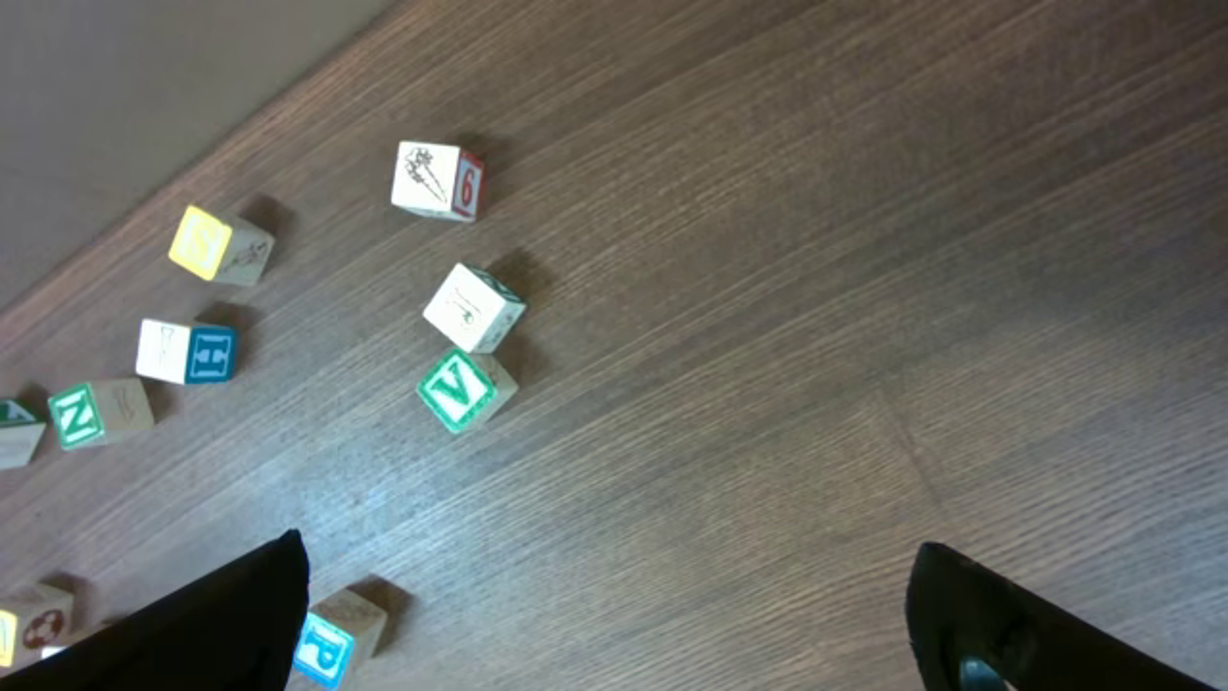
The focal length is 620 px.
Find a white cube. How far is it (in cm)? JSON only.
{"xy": [474, 309], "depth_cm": 27.8}
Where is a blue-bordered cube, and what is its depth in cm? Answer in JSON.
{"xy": [185, 352], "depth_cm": 30.9}
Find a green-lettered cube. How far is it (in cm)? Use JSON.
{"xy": [467, 386], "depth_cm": 27.9}
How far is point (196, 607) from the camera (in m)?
0.071
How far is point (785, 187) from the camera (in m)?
0.281
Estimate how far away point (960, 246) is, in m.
0.266
